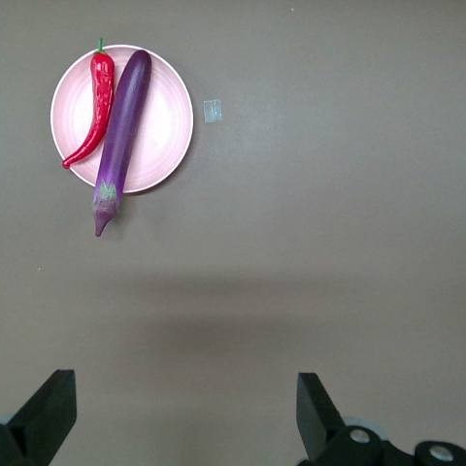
1. Checking: how far is the small pale scrap at <212, 106> from my camera right now, in centimetres? Reply in plain English.
It's roughly 53.2 cm from the lens.
2. Checking: how far is the chili pepper at <102, 63> from my camera right now, in centimetres? Reply in plain English.
It's roughly 49.9 cm from the lens.
3. Checking: how far is the eggplant at <129, 97> from my camera right now, in centimetres? Reply in plain English.
It's roughly 49.5 cm from the lens.
4. Checking: how far is the pink plate at <166, 125> from my camera right now, in centimetres? Reply in plain English.
It's roughly 53.1 cm from the lens.
5. How long is the eggplant at <129, 97>, in centimetres? Reply in plain English.
Roughly 25.2 cm at its longest.
6. Before I pick it up, is the eggplant at <129, 97> wider than 8 cm? (Y/N)
N
